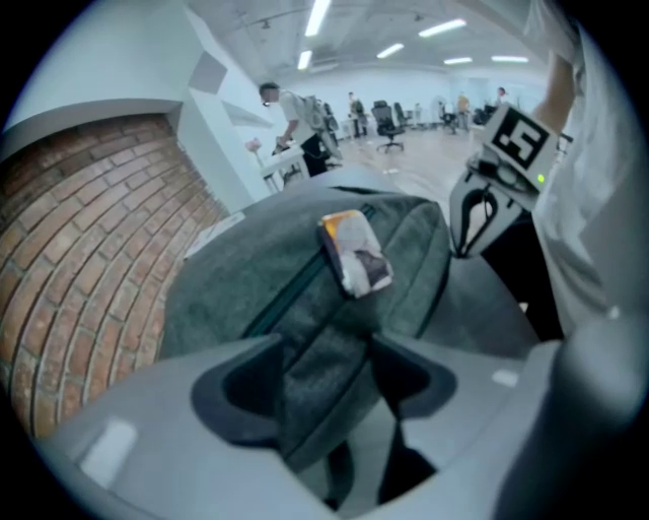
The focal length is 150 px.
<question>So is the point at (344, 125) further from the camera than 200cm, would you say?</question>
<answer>yes</answer>
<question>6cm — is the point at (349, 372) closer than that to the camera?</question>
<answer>no</answer>
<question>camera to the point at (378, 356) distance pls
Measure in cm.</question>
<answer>8cm</answer>
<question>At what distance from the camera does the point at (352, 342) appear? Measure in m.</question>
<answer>0.09m</answer>
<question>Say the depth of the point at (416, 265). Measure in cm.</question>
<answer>11cm</answer>
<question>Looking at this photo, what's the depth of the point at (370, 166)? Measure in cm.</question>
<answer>255cm</answer>
